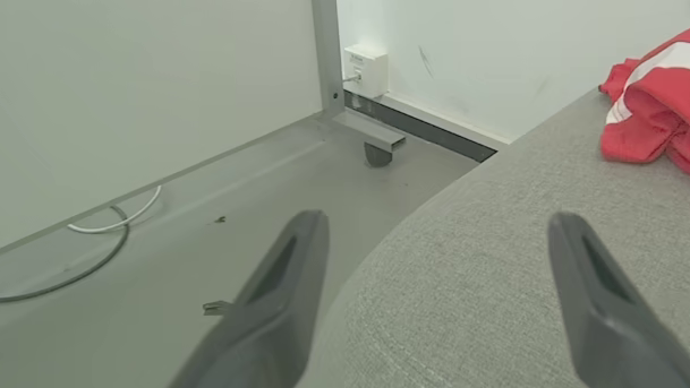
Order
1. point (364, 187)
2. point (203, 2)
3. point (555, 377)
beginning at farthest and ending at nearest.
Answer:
1. point (364, 187)
2. point (203, 2)
3. point (555, 377)

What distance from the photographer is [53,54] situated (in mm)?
736

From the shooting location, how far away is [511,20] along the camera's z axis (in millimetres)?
877

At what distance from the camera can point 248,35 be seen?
2.941 ft

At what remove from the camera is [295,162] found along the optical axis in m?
1.086

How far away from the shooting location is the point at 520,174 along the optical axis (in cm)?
39.1

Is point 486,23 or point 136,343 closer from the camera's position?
point 136,343

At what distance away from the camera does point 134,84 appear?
31.93 inches

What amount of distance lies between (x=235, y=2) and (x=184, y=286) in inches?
16.90

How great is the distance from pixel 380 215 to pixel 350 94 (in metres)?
0.369

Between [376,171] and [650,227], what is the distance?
73.5 centimetres

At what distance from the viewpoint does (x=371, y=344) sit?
31.1 cm

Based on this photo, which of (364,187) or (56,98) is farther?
(364,187)

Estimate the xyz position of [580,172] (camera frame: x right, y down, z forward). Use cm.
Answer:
(17.0, -1.6, 37.7)

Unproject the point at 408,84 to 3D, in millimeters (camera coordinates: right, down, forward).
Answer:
(130, -221, 1096)

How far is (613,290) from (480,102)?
3.093ft

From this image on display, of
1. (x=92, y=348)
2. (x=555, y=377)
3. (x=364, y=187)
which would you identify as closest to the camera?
(x=555, y=377)

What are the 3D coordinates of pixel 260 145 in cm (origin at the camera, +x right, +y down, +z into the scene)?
(-15.1, -9.0, 104.1)

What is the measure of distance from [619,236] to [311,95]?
0.765m

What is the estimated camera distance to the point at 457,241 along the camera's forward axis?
0.338m

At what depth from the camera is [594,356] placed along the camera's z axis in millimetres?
78

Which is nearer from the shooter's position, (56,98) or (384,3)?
(56,98)

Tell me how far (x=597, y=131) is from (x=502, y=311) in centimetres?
22.3
